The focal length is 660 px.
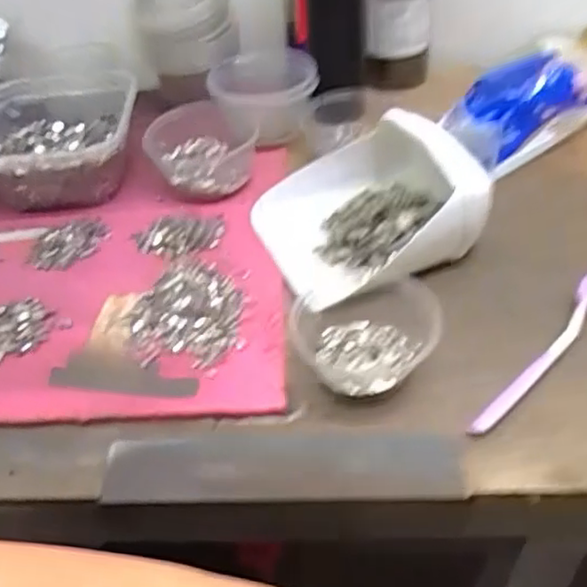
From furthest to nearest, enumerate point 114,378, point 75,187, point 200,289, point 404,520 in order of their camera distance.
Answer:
point 75,187 → point 200,289 → point 114,378 → point 404,520

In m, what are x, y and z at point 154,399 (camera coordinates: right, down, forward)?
(-0.106, 0.081, 0.496)

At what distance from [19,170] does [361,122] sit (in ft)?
1.189

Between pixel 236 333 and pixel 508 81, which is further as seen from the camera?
pixel 508 81

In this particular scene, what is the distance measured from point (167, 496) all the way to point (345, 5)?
57.6cm

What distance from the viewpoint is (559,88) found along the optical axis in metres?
0.660

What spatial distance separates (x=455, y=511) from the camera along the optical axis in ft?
1.452

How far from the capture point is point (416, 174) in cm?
61.6

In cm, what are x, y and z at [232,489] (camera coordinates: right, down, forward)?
(-4.1, 13.3, 43.8)

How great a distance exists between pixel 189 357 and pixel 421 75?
49.9 cm

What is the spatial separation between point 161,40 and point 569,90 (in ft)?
1.426

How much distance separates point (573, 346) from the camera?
51.0cm

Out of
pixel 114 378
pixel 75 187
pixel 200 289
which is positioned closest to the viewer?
pixel 114 378

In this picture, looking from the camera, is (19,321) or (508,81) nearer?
(19,321)

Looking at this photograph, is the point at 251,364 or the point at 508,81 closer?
the point at 251,364

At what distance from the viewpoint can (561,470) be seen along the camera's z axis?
17.32 inches

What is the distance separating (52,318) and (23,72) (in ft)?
1.245

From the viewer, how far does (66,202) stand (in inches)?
26.56

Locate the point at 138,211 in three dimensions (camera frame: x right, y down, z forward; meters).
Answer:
(-0.154, -0.081, 0.653)

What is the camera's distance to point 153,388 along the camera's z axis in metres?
0.503

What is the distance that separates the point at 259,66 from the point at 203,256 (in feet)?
0.813

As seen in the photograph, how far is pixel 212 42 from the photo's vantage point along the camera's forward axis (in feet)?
2.383

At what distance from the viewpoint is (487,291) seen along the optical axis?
0.558 meters
